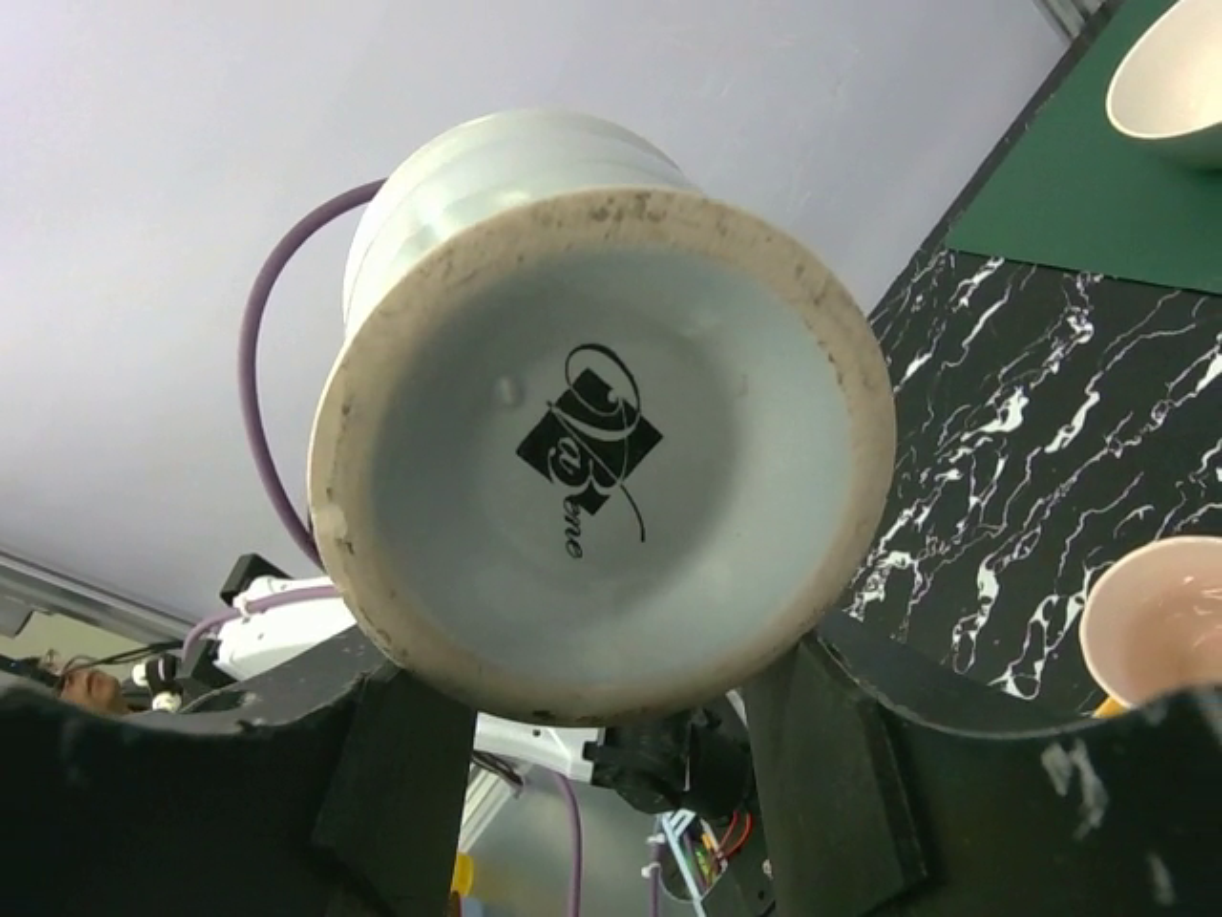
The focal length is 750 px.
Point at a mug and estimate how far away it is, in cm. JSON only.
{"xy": [604, 434], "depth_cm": 9.8}
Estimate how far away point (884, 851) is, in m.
0.082
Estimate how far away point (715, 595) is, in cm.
10.5
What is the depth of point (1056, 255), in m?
0.606
